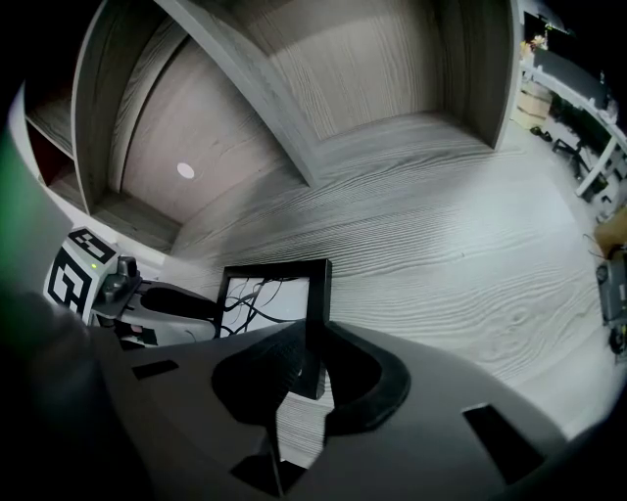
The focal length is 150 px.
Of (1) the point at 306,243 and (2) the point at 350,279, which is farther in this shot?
(1) the point at 306,243

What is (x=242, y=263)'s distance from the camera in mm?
192

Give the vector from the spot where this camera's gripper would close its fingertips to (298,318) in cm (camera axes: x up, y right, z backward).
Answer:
(-1.3, -0.9, -2.4)

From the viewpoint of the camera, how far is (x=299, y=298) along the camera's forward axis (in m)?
0.129

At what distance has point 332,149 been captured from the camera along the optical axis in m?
0.200

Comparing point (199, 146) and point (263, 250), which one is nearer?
point (263, 250)

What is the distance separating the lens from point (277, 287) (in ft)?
0.472

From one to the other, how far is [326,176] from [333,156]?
0.141 feet

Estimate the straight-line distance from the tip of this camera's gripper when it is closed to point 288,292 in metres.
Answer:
0.037

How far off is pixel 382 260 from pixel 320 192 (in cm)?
11.3

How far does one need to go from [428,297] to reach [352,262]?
0.064 meters

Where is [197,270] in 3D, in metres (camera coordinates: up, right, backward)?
(-0.044, -0.235, -0.247)

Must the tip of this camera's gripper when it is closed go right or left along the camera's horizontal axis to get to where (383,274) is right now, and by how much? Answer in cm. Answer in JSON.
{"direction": "right", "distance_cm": 6.0}

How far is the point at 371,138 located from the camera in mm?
176

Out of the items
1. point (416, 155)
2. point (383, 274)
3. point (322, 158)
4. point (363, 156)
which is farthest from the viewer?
point (322, 158)

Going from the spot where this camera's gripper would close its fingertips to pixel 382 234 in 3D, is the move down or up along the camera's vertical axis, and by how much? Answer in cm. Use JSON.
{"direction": "up", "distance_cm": 6.5}

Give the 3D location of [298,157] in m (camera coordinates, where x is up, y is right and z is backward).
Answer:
(0.103, -0.019, -0.150)

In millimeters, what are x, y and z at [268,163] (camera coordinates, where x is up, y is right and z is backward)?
(178, -97, -278)

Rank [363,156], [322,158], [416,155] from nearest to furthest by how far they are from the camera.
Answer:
[416,155] → [363,156] → [322,158]

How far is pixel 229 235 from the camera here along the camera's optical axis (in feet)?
0.778

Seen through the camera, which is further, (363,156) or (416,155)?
(363,156)

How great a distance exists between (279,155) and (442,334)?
345 millimetres

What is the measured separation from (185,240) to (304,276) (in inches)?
16.37

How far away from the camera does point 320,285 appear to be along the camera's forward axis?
119 millimetres

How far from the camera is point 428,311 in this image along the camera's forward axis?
0.082m

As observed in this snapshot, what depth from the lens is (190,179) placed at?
0.930 ft

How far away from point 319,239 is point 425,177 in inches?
5.05
